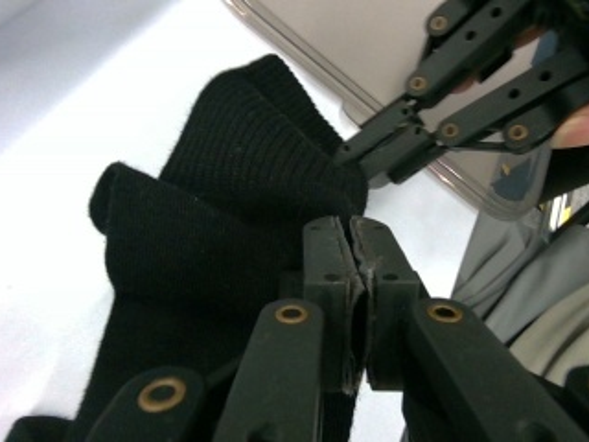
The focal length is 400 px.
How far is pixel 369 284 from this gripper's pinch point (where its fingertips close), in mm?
34

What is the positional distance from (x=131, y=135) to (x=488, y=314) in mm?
287

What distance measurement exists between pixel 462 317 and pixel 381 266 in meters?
0.02

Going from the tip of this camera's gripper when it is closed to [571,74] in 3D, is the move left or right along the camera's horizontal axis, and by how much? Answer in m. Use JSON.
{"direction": "right", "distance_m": 0.070}

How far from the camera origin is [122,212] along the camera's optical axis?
13.2 cm

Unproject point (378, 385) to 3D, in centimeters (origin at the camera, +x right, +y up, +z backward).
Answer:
(1.7, -3.3, -7.9)

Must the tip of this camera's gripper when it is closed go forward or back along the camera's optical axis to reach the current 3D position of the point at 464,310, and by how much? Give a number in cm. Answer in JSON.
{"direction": "back", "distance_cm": 4.4}

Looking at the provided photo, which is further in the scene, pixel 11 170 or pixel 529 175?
pixel 529 175

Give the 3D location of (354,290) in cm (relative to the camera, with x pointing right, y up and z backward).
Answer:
(1.2, -1.4, -8.0)

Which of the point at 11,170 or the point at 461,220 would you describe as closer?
the point at 11,170

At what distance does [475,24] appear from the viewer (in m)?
0.14

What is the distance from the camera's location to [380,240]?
0.305 ft

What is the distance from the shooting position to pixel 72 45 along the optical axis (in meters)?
0.16

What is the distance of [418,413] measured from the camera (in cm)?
7.0

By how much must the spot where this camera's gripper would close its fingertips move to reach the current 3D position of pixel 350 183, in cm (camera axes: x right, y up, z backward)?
(0.8, 2.3, -4.6)

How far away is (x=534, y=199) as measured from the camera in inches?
9.54

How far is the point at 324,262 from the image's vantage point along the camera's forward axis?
0.283ft

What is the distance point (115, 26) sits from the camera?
16.9cm

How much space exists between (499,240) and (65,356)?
0.32 meters

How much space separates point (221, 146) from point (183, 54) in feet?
0.19

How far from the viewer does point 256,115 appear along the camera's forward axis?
153mm

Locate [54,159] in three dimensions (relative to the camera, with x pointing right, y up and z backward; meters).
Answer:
(-0.088, 0.023, -0.149)

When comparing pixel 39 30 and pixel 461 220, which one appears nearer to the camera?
pixel 39 30

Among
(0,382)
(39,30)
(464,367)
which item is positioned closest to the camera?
(464,367)

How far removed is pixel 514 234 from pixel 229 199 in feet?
0.94

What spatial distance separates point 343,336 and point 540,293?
1.000 feet

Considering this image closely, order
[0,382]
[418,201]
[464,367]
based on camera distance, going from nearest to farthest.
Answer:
[464,367]
[0,382]
[418,201]
